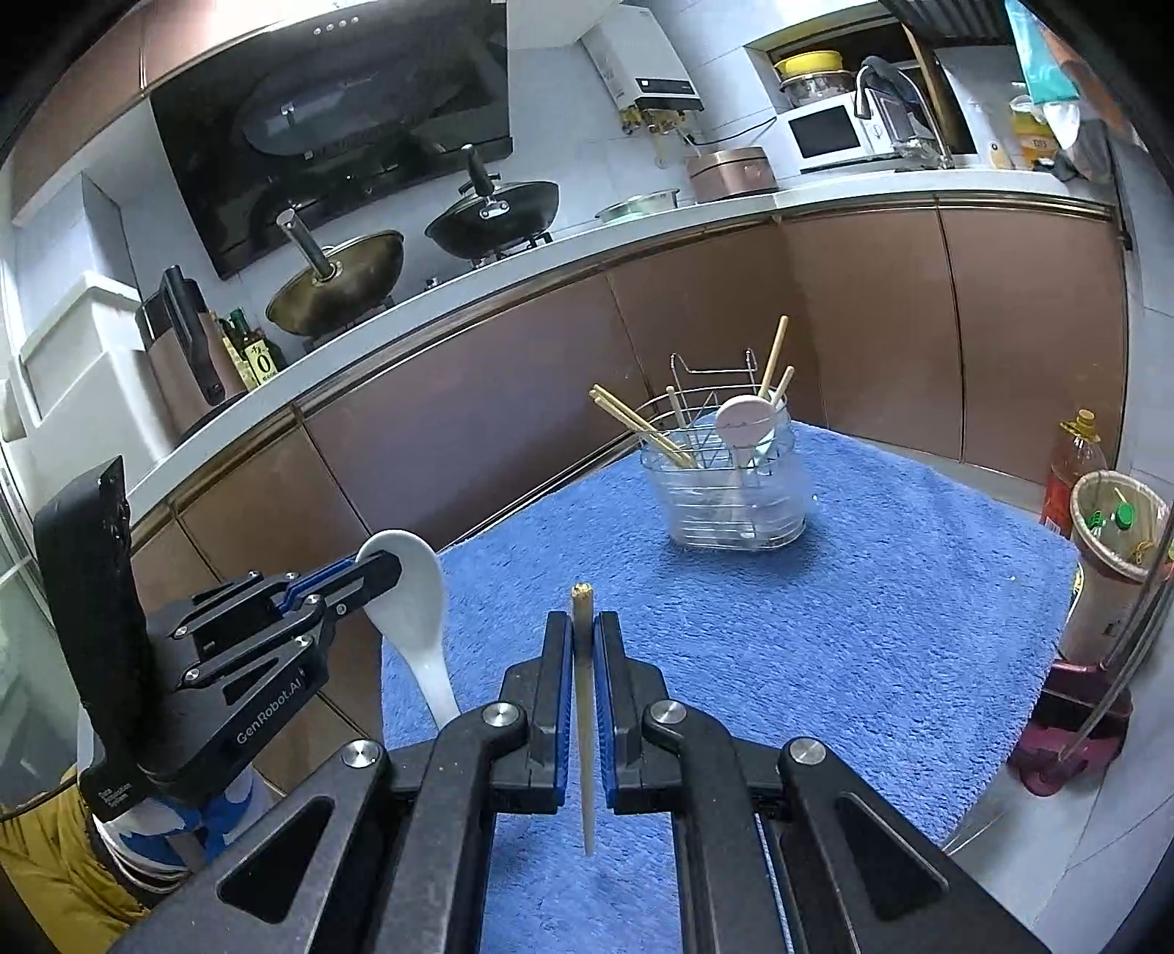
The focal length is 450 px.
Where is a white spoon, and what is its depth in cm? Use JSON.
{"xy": [409, 614], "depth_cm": 21.2}
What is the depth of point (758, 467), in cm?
34.8
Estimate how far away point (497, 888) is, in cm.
21.4
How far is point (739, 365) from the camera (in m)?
0.96
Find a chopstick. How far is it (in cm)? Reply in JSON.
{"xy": [605, 398], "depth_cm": 36.6}
